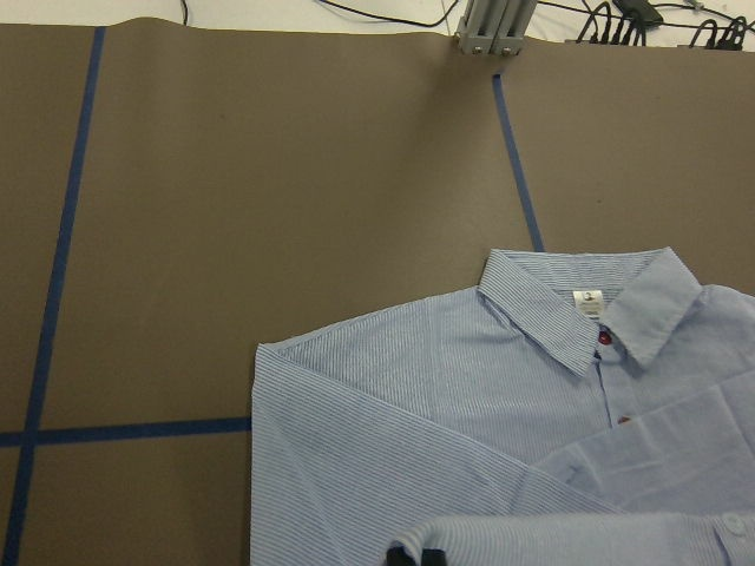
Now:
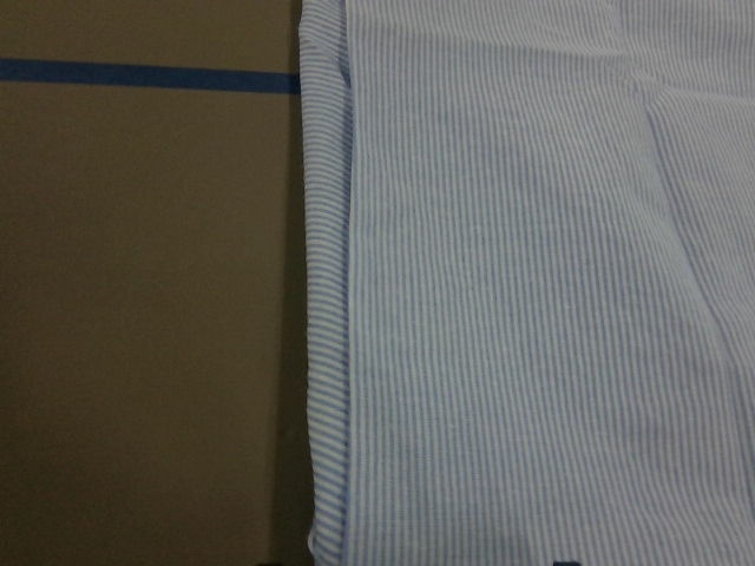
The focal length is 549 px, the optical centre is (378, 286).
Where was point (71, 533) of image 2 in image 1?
out of view
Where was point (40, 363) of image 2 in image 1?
out of view
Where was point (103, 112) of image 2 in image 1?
[145, 456]
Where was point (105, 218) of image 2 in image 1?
[147, 524]
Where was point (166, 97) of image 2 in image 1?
[178, 442]
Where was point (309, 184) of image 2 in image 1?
[253, 497]
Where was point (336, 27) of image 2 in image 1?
[272, 388]
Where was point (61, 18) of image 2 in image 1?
[122, 397]
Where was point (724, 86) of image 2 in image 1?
[509, 393]
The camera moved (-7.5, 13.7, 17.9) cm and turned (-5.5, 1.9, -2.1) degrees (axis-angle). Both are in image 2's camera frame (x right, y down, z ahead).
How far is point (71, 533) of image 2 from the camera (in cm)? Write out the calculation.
Match in image 1: out of view, so can't triangulate
Estimated depth ~ 15.1 cm
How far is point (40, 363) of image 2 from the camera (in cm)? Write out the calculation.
Match in image 1: out of view, so can't triangulate
Estimated depth ~ 16.5 cm
